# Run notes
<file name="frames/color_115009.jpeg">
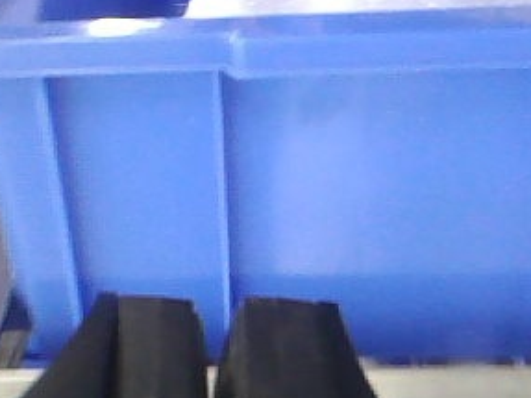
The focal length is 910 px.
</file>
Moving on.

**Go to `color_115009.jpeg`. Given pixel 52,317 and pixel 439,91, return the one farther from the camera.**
pixel 52,317

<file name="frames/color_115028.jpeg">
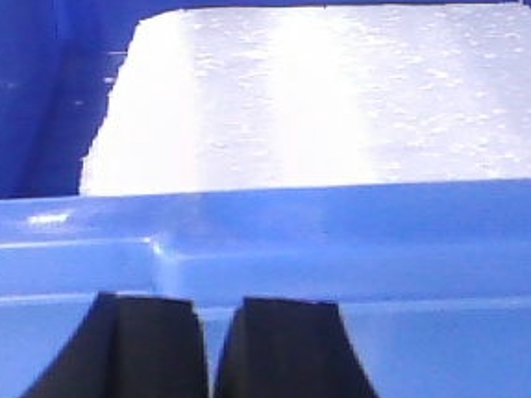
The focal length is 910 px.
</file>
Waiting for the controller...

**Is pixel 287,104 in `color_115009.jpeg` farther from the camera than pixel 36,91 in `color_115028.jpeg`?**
no

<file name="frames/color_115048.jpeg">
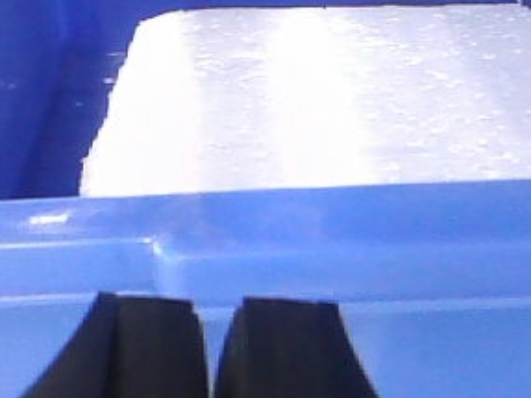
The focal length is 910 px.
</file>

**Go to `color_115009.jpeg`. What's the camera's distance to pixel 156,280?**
0.410 metres

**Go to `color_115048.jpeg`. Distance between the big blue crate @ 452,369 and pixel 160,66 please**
0.278 metres

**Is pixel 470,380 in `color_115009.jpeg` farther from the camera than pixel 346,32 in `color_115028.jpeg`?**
no

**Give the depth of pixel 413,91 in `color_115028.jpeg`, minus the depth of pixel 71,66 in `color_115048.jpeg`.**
-0.183 metres

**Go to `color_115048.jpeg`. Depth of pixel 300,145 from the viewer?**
0.376 metres

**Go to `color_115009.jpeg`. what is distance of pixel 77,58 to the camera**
0.329 metres

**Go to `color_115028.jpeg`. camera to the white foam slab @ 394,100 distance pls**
0.409 metres

